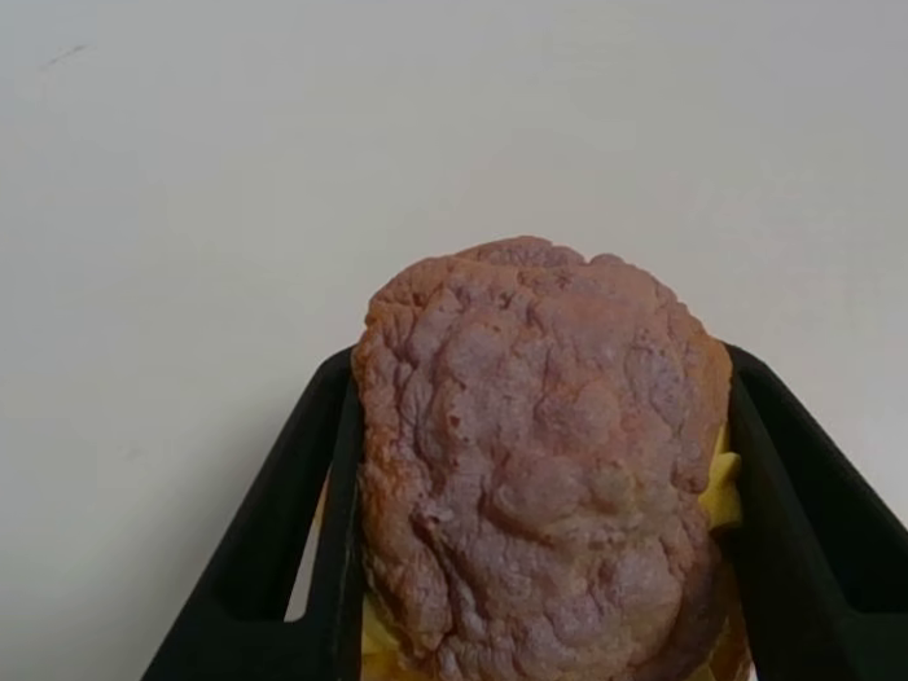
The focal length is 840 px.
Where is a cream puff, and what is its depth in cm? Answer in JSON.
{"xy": [542, 505], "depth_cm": 8.9}
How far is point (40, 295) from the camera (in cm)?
21.3
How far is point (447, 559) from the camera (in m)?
0.093
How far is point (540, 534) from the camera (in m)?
0.090
